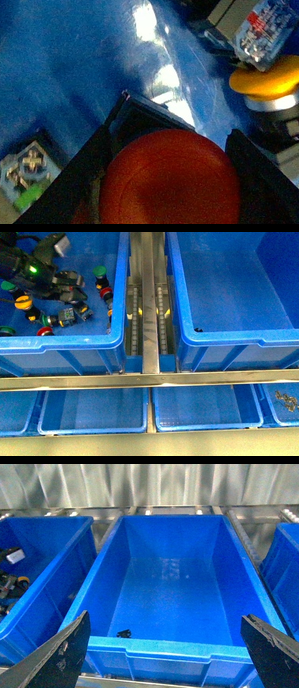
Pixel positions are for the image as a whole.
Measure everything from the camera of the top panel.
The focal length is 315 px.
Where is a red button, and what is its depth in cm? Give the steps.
Location: (168, 193)
Edge pixels: (101, 191), (239, 191)
Size in pixels = 239 - 101 = 138 px
Actual size ≈ 3.5 cm
Distance = focal length * actual size / size in pixels = 315 * 3.5 / 138 = 8.0 cm
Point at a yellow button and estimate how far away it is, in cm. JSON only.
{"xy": [271, 75], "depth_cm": 14.0}
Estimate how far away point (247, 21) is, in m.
0.137
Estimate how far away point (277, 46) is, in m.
0.141
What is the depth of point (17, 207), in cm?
12.3
